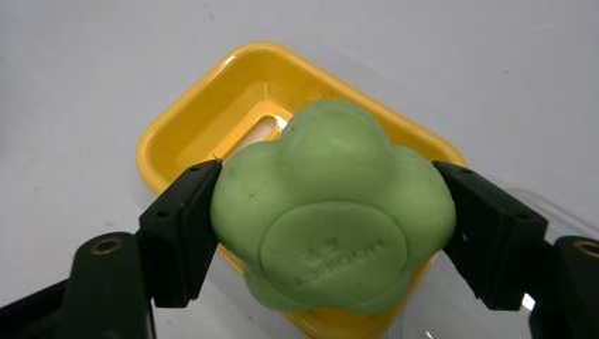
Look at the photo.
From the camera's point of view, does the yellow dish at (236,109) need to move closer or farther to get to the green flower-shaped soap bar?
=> closer
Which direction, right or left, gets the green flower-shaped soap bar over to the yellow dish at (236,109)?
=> left
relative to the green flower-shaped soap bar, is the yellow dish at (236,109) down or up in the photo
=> up
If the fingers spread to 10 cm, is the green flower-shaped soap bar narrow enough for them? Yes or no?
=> yes
